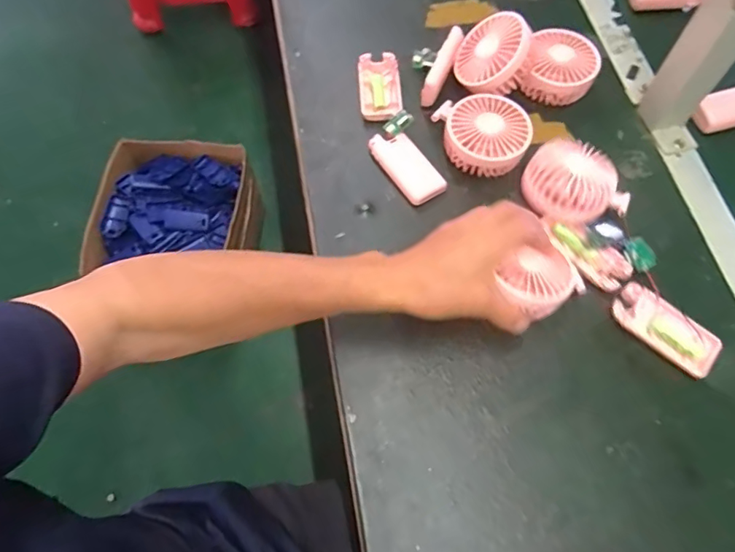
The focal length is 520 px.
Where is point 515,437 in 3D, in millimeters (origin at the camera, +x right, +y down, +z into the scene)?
(127, 139, 452)

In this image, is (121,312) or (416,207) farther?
(416,207)

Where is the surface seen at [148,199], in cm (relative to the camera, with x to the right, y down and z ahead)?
(-46.9, -16.3, 112.1)

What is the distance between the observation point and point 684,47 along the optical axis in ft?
1.72

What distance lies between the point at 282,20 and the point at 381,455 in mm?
544

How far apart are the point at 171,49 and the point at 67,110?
1.190 feet

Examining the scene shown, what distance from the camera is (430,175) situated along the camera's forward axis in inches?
21.39

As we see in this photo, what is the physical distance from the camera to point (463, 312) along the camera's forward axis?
433 millimetres

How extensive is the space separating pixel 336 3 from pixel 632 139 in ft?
1.33

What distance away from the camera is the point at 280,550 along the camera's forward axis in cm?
47.8

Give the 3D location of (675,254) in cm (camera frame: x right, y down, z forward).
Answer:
(31.4, -2.2, 53.4)

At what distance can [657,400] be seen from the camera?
469 millimetres

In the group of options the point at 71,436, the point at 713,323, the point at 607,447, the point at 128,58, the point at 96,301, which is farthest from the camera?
the point at 128,58

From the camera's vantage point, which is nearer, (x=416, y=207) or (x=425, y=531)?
(x=425, y=531)

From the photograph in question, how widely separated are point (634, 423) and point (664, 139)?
326mm

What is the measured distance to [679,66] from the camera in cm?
53.6

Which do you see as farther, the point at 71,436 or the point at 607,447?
the point at 71,436

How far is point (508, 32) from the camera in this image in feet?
1.84

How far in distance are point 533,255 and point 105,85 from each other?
160.7 centimetres

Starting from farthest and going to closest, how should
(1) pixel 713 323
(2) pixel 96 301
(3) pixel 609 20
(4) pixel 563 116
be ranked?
(3) pixel 609 20 > (4) pixel 563 116 > (1) pixel 713 323 > (2) pixel 96 301

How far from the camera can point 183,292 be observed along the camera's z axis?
0.41 m

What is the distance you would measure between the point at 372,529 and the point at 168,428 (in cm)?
87.4

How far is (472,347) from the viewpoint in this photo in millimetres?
485
